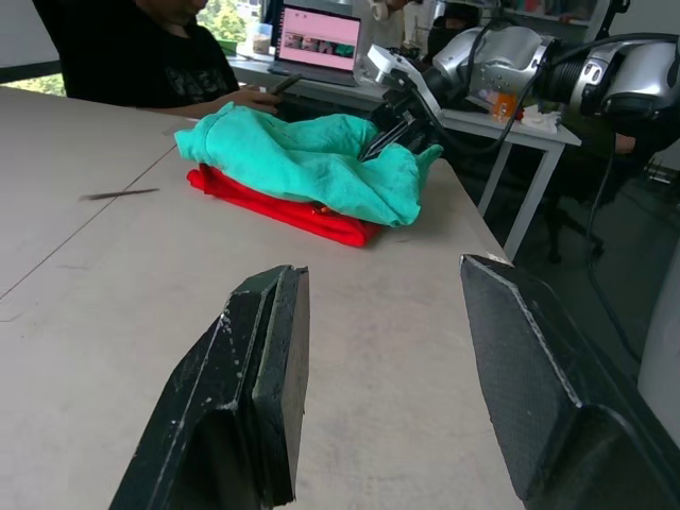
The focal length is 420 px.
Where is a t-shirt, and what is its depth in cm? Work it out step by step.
Pixel: (282, 206)
Edges: (188, 172), (371, 239)
Size in the image = √((371 - 188)² + (239 - 172)²) = 195 px
Physical size ≈ 19.2 cm
Distance = focal length × physical size / size in the image = 420 × 19.2 / 195 = 41.4 cm
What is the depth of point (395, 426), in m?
0.22
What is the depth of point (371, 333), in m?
0.28
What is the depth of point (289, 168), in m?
0.35
